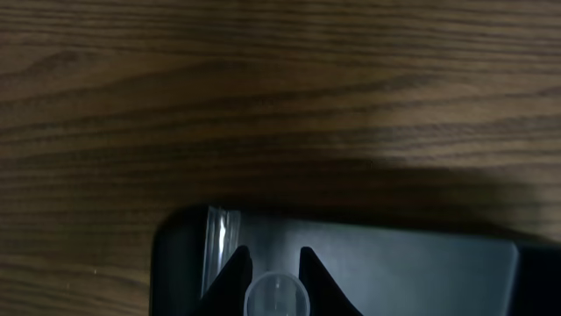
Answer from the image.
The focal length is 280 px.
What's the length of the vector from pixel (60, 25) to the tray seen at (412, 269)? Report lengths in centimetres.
Roughly 23.1 cm in a straight line.
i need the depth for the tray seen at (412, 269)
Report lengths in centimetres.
Maybe 14.9 cm.
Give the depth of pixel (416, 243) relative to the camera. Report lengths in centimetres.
Its depth is about 14.7 cm.
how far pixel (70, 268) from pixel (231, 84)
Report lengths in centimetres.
It's about 14.5 cm.
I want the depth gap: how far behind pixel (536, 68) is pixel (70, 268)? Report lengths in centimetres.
By about 2.7 cm.
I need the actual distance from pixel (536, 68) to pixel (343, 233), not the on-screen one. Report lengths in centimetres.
About 12.7 cm apart.
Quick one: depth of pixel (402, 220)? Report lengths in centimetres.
Roughly 15.0 cm from the viewpoint.
